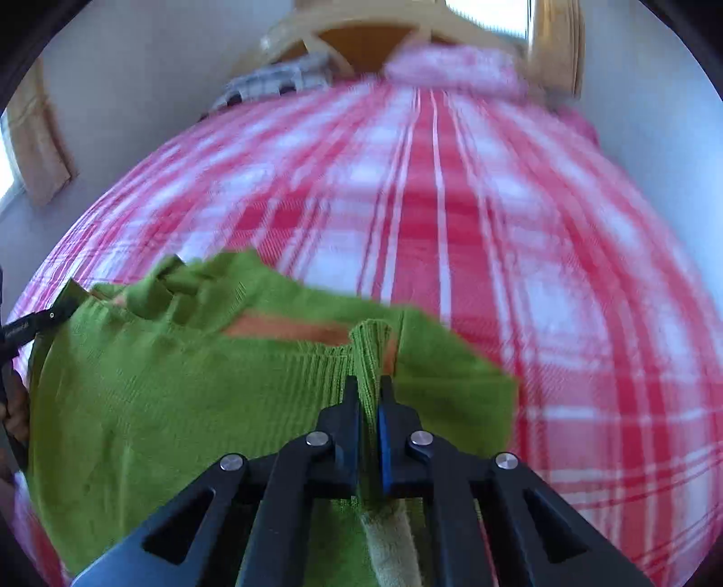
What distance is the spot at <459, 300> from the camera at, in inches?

7.2 in

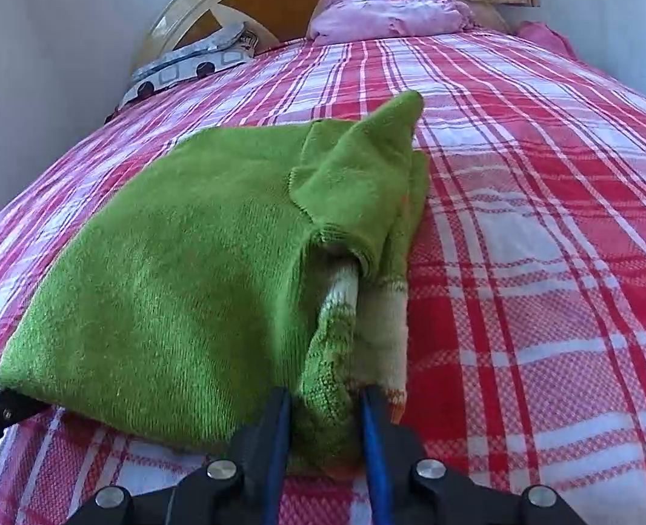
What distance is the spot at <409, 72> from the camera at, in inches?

21.5 in

